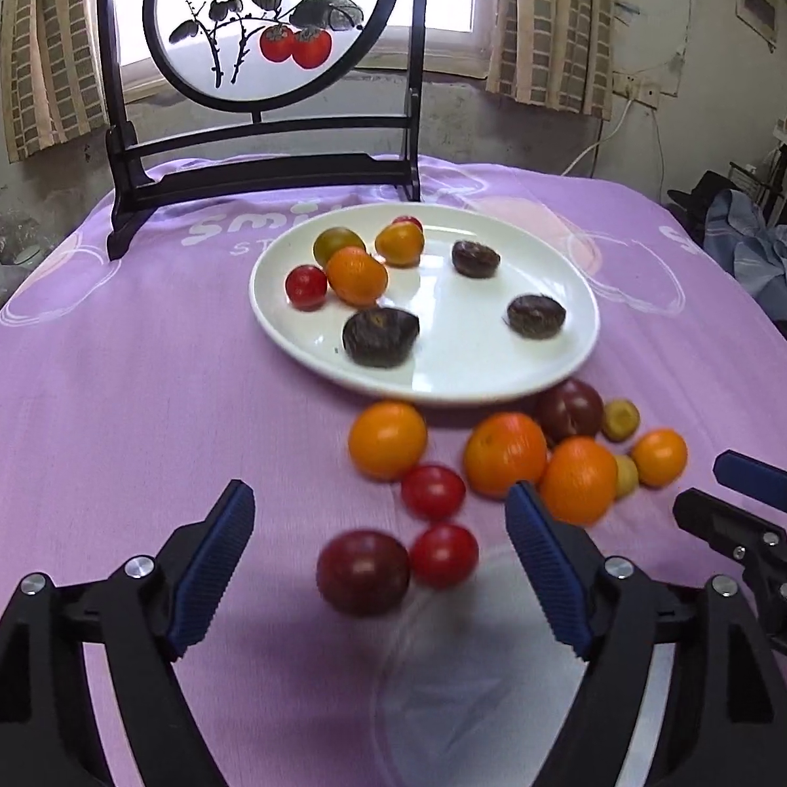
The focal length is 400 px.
Input: To be at the red tomato at pixel (307, 287), must the dark plum go farther from the camera or closer to it?
Output: Farther
Input: Looking at the picture, is the red tomato at pixel (307, 287) down or up from the dark plum? Just say which.
Output: Up
Input: With the gripper fingers opening to 5.2 centimetres, is the red tomato at pixel (307, 287) too wide to fit between them?
Output: No
